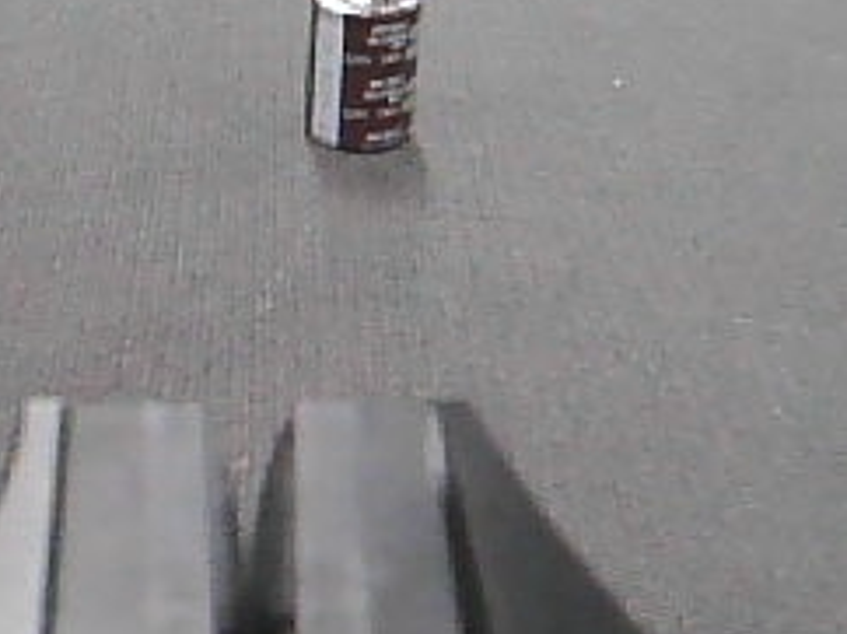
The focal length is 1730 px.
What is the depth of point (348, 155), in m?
0.479
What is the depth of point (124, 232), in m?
0.435
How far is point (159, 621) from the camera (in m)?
0.090
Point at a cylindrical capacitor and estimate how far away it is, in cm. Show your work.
Position in the image: (362, 64)
Edge pixels: (310, 60), (415, 66)
Apparent span = √((415 - 310)² + (66 - 60)²) = 105 px
Physical span ≈ 2.9 cm
Distance = focal length · physical span / apparent span = 1730 · 2.9 / 105 = 47.8 cm
